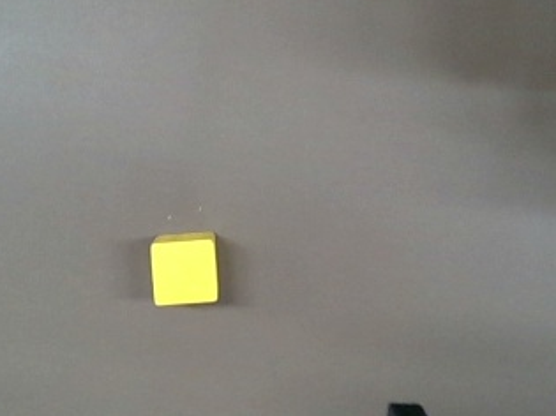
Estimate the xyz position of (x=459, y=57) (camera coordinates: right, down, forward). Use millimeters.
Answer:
(151, -127, 575)

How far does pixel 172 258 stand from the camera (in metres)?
0.53

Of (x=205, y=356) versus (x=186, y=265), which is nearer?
(x=186, y=265)

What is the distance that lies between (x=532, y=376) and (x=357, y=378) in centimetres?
14.9

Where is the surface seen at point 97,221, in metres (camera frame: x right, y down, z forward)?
(-0.153, 0.011, 0.571)

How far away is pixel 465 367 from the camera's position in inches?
23.52

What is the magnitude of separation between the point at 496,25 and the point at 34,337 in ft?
1.55

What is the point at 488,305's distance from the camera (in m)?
0.59

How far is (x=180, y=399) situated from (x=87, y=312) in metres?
0.11

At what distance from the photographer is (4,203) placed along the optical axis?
1.856 feet

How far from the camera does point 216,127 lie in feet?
1.87

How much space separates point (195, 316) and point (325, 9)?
0.28 metres

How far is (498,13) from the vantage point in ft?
1.88

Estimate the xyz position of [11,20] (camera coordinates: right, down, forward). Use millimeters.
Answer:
(-224, -158, 553)

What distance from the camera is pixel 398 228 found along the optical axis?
23.02 inches

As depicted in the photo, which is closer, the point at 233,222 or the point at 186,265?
the point at 186,265

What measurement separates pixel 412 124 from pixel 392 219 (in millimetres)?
82

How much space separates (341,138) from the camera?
0.58 metres

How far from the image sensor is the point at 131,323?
580mm

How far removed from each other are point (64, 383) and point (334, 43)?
1.210 feet

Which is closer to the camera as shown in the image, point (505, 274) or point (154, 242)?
point (154, 242)
